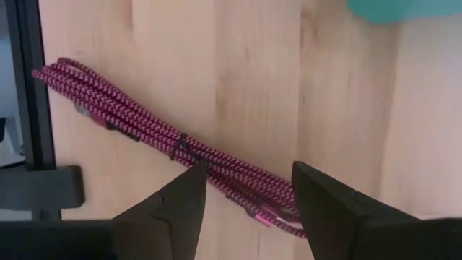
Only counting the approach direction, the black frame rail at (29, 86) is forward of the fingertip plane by 5 cm.
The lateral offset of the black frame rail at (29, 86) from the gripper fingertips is 13 cm left.
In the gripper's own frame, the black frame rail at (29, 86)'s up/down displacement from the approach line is 3 cm up.
